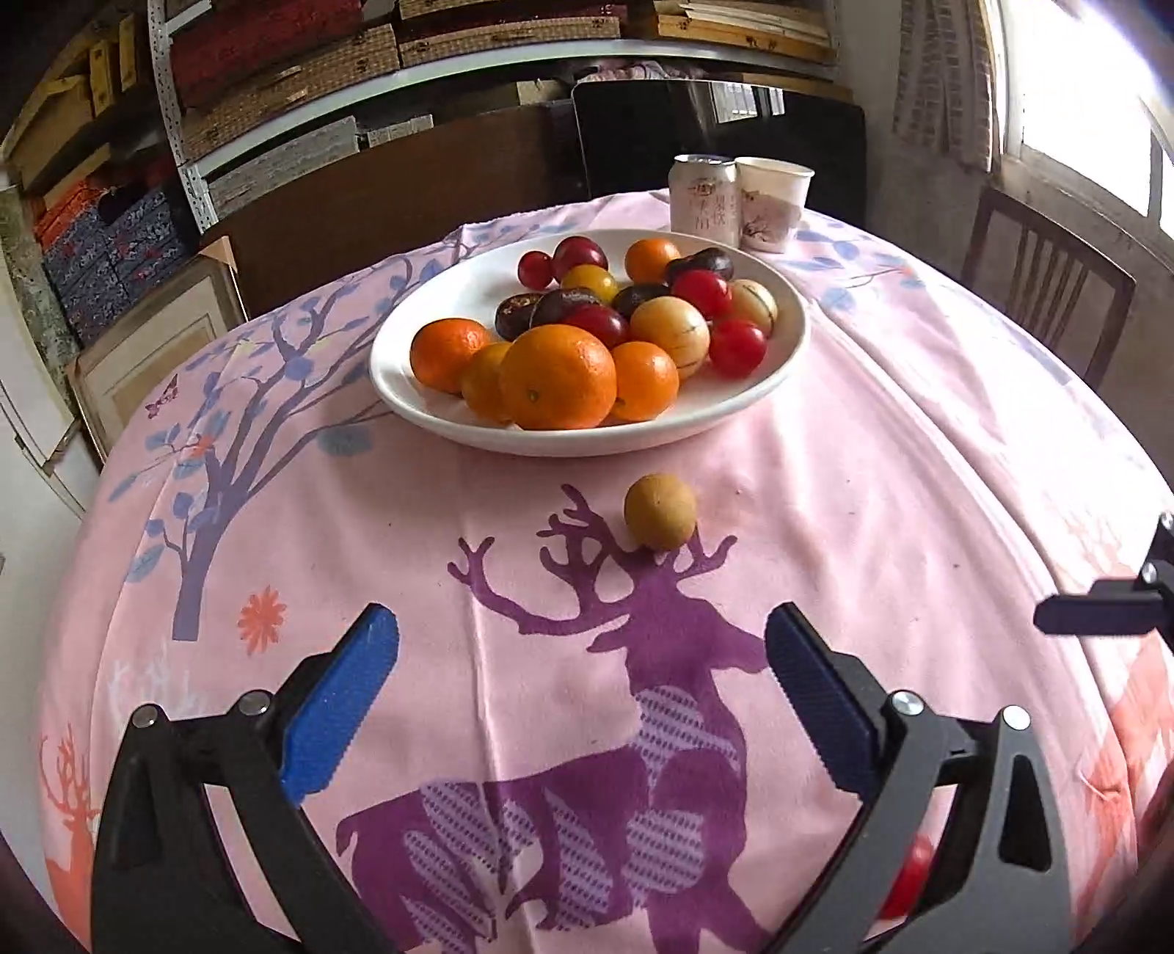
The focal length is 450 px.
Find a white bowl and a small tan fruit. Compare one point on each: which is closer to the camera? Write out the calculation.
White bowl: at (412, 382), depth ~ 22.9 cm
Small tan fruit: at (661, 512), depth ~ 15.4 cm
Compare the depths: 15.4 < 22.9
Closer: small tan fruit
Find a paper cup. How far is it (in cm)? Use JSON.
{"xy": [773, 204], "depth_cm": 31.1}
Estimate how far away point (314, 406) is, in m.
0.263
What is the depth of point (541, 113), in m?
0.783
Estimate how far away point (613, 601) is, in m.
0.157
